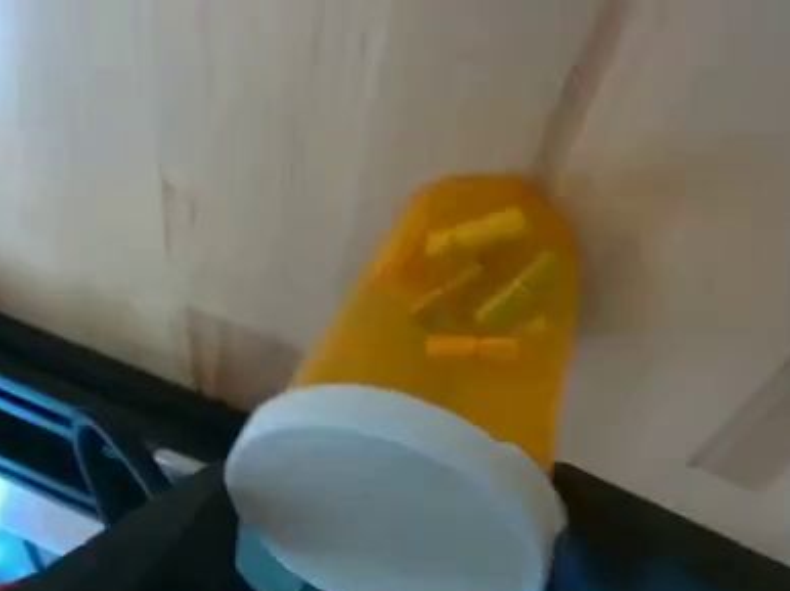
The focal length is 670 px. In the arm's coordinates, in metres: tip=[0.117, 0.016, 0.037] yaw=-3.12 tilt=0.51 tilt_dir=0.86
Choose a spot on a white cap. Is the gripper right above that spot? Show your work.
White cap: at (391, 508)
Going straight down, the gripper lands at: (466, 302)
Offset right in the picture ~ 0.004 m
Offset up in the picture ~ 0.017 m (measured in the arm's xy plane; from this camera angle, the point appears below the landing spot)
Picture right, in the arm's axes = (cos(yaw), sin(yaw)) = (cos(-3.12), sin(-3.12)) = (-1.000, -0.022)
Picture up, in the arm's axes = (-sin(yaw), cos(yaw)) = (0.022, -1.000)
Move = offset right * picture right + offset up * picture up = 0.004 * (-1.000, -0.022) + 0.017 * (0.022, -1.000) = (-0.004, -0.017) m
New position = tip + move = (0.117, 0.016) + (-0.004, -0.017) = (0.113, -0.001) m
Length of the move = sqrt((-0.004)**2 + (-0.017)**2) = 0.017 m
Lined up (within 0.02 m)? 0.017 < 0.02, so yes
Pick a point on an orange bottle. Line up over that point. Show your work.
Orange bottle: at (459, 326)
Going straight down, the gripper lands at: (466, 302)
Offset right in the picture ~ 0.006 m
Offset up in the picture ~ 0.029 m (measured in the arm's xy plane; from this camera angle, the point appears below the landing spot)
Picture right, in the arm's axes = (cos(yaw), sin(yaw)) = (cos(-3.12), sin(-3.12)) = (-1.000, -0.022)
Picture up, in the arm's axes = (-sin(yaw), cos(yaw)) = (0.022, -1.000)
Move = offset right * picture right + offset up * picture up = 0.006 * (-1.000, -0.022) + 0.029 * (0.022, -1.000) = (-0.005, -0.029) m
New position = tip + move = (0.117, 0.016) + (-0.005, -0.029) = (0.112, -0.013) m
Length of the move = sqrt((-0.005)**2 + (-0.029)**2) = 0.029 m
Lined up before moving (within 0.02 m)? 0.029 >= 0.02, so no
